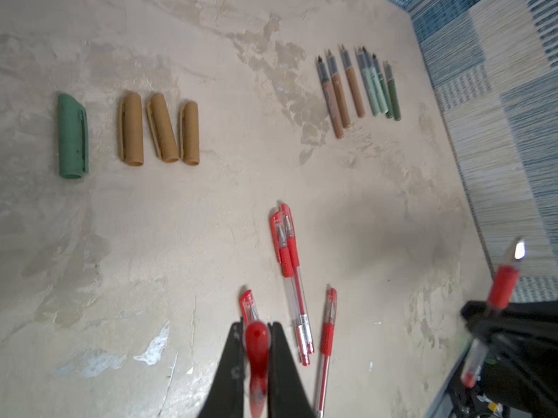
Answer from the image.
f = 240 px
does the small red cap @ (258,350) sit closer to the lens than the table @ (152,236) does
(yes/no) Yes.
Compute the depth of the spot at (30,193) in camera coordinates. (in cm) Approximately 14.6 cm.
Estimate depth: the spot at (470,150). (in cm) Approximately 67.3 cm.
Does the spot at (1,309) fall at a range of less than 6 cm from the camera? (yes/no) No.
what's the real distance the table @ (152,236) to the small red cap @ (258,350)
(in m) Approximately 0.149 m.
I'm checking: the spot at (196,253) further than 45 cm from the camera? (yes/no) No.
